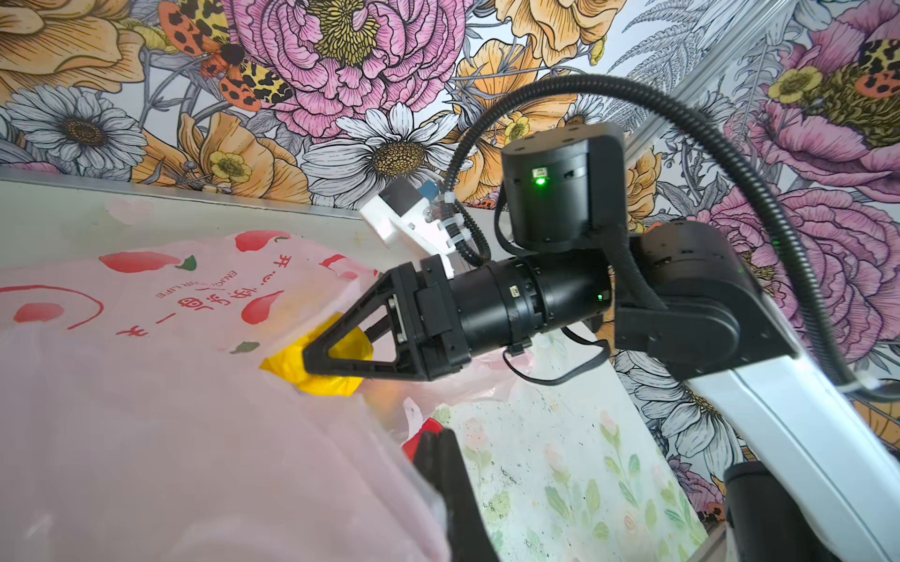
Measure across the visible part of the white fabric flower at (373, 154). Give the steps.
True size ≈ 28.5 cm
Opposite edges: (307, 176), (451, 129)
Size in pixels = sqrt((451 - 307)^2 + (176 - 129)^2) = 151 px
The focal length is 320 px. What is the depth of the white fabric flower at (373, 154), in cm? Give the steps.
Distance = focal length * true size / size in pixels = 320 * 28.5 / 151 = 60.4 cm
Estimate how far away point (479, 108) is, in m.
0.593
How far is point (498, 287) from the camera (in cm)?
21.3
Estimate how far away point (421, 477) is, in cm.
7.2
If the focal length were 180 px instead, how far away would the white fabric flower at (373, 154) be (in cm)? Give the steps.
Distance = focal length * true size / size in pixels = 180 * 28.5 / 151 = 34.0 cm
